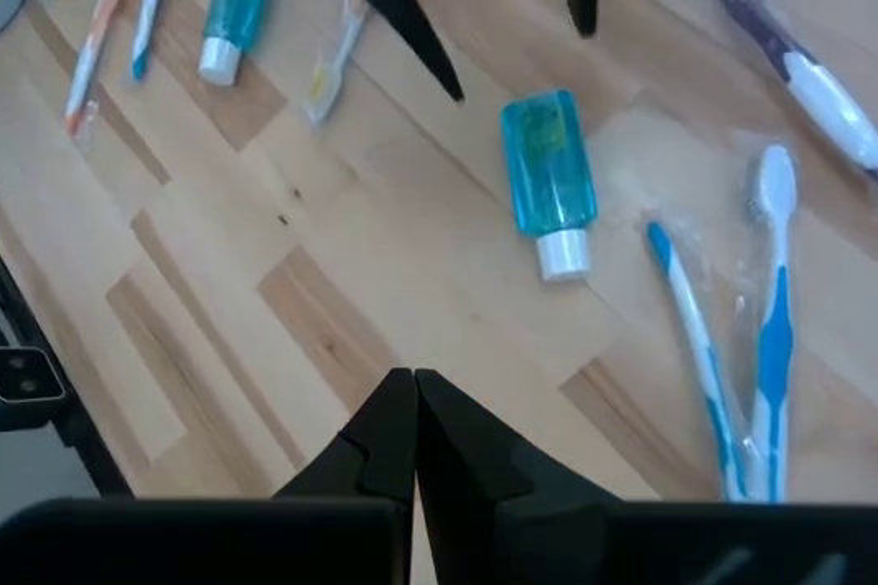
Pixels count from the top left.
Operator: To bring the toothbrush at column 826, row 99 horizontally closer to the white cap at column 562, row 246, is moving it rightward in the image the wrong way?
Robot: Yes
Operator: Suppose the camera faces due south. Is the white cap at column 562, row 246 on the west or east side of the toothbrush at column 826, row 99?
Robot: East
